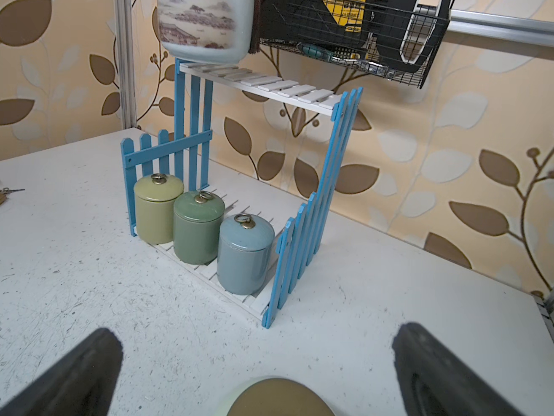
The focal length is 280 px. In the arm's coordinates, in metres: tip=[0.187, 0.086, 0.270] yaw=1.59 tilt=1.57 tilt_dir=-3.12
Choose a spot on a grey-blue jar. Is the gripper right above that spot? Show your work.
Grey-blue jar: pixel (247, 233)
Going straight down, the gripper lands: below the image
Error right in the image ≈ 0.009 m
Error up in the image ≈ 0.261 m
Image right, in the arm's axes = (cos(yaw), sin(yaw)) = (cos(1.59), sin(1.59)) = (-0.019, 1.000)
Image up, in the arm's axes = (-sin(yaw), cos(yaw)) = (-1.000, -0.019)
Move = error right × image right + error up × image up = 0.009 × (-0.019, 1.000) + 0.261 × (-1.000, -0.019) = (-0.261, 0.004) m
New position = tip + move = (0.187, 0.086) + (-0.261, 0.004) = (-0.074, 0.090) m
Distance to move = √((-0.261)² + 0.004²) = 0.261 m
Lined up (within 0.02 m)? 0.261 ≥ 0.02, so no
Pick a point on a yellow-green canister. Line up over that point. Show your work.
Yellow-green canister: pixel (157, 189)
Going straight down, the gripper lands: below the image
Error right in the image ≈ -0.139 m
Error up in the image ≈ 0.340 m
Image right, in the arm's axes = (cos(yaw), sin(yaw)) = (cos(1.59), sin(1.59)) = (-0.019, 1.000)
Image up, in the arm's axes = (-sin(yaw), cos(yaw)) = (-1.000, -0.019)
Move = error right × image right + error up × image up = -0.139 × (-0.019, 1.000) + 0.340 × (-1.000, -0.019) = (-0.337, -0.145) m
New position = tip + move = (0.187, 0.086) + (-0.337, -0.145) = (-0.150, -0.059) m
Distance to move = √((-0.337)² + (-0.145)²) = 0.367 m
Lined up already (within 0.02 m)? 0.367 ≥ 0.02, so no
